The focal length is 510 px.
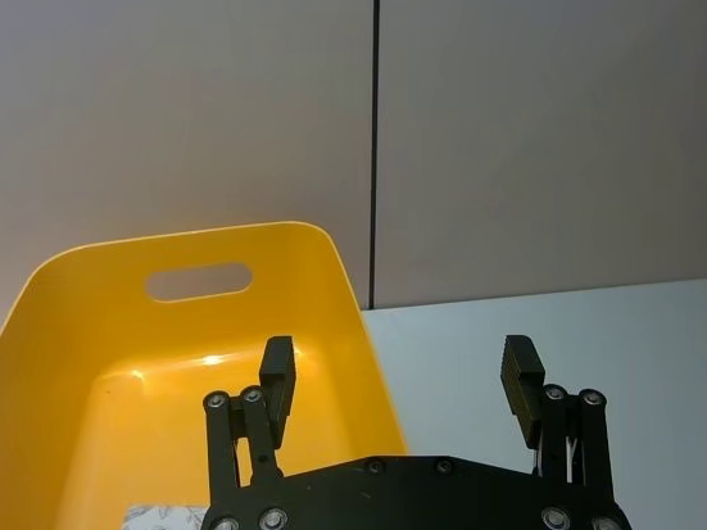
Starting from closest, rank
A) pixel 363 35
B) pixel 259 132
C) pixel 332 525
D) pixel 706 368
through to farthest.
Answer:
pixel 332 525 < pixel 363 35 < pixel 259 132 < pixel 706 368

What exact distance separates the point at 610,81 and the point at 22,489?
0.468m

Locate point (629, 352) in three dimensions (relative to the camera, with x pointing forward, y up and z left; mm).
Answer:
(428, -76, -239)

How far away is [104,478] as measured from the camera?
350mm

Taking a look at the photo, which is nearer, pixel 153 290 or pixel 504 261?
pixel 153 290

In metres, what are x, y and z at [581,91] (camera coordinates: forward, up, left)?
(0.371, 0.131, -0.173)

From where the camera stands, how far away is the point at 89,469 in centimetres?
35.4

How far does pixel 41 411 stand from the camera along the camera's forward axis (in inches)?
12.71

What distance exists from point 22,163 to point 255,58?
0.597 ft

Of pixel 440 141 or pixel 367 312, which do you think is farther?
pixel 367 312

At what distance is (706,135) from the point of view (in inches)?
15.98

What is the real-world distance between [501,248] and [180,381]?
298mm

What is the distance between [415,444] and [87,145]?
0.315m

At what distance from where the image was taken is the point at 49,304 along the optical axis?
0.346 metres

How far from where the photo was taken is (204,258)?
1.253ft

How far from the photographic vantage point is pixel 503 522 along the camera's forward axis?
0.352 feet

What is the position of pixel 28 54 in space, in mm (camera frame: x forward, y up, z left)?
(314, 131, 202)

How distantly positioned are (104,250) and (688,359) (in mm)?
474

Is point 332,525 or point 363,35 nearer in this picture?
point 332,525

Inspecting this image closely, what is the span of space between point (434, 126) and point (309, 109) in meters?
0.094

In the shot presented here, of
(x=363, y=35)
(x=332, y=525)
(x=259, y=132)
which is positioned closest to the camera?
(x=332, y=525)

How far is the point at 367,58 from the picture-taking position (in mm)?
339

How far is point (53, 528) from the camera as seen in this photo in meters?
0.312
